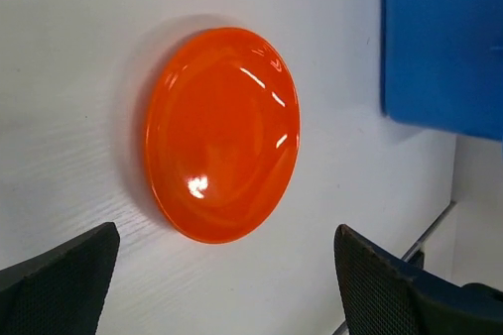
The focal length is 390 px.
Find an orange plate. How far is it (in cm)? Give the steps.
Location: (222, 134)
Opposite edges: (221, 28), (221, 243)
Size in the image = 243 − 28 = 215 px
Real size ≈ 14.7 cm
Distance = focal length × real size / size in the image = 390 × 14.7 / 215 = 26.7 cm
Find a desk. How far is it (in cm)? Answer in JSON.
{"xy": [22, 94], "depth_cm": 18.6}
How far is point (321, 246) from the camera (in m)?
0.425
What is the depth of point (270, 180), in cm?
31.5
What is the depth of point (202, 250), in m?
0.295
